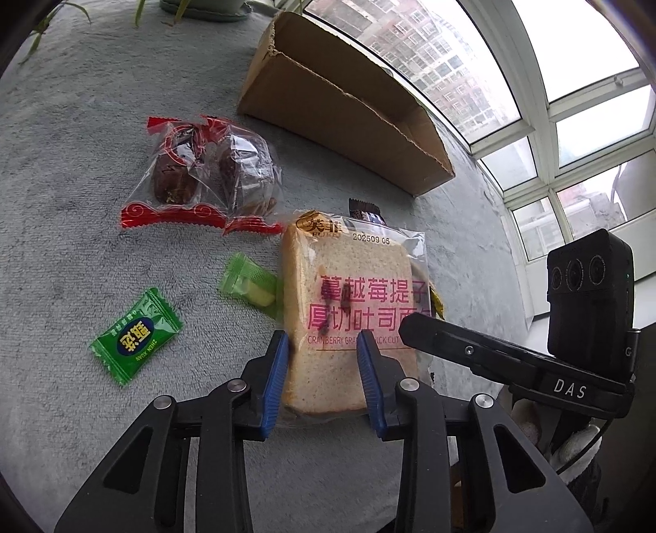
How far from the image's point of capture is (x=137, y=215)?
9.3cm

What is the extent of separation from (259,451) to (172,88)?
262 mm

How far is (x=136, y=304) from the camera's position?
0.315 ft

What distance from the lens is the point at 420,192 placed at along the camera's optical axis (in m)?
0.295

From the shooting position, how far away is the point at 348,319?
5.00 inches

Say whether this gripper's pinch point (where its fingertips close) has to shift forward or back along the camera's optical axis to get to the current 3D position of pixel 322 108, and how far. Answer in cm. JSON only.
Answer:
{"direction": "forward", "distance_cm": 3.6}

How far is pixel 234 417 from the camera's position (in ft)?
0.210

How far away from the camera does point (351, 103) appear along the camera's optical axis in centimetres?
16.0

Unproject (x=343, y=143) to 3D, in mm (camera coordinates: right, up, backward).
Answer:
(19, 119, -210)

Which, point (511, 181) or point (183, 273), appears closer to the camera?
point (183, 273)

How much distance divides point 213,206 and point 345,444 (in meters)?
0.171

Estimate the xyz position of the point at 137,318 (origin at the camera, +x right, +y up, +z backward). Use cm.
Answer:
(-8.7, -2.2, -9.3)

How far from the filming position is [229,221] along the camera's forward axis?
12.2cm

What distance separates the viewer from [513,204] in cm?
124.6

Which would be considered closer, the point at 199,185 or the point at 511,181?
the point at 199,185

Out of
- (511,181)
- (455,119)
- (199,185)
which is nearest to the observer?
(199,185)

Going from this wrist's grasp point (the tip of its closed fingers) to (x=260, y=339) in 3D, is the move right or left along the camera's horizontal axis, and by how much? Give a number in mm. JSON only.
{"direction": "left", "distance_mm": 35}

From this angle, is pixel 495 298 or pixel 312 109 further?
pixel 495 298

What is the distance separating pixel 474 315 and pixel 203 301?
378 mm

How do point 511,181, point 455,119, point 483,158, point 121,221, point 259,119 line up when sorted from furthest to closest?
1. point 511,181
2. point 483,158
3. point 455,119
4. point 259,119
5. point 121,221

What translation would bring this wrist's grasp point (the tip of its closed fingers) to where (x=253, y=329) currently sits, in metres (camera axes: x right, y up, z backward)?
(-0.038, 0.003, -0.004)

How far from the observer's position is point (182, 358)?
106 mm

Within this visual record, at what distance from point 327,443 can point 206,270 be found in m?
0.131

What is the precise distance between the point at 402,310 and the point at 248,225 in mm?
99

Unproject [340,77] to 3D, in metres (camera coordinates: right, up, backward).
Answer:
(0.025, 0.269, -0.271)

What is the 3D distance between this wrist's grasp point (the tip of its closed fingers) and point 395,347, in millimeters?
41

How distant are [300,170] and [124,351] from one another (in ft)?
0.576
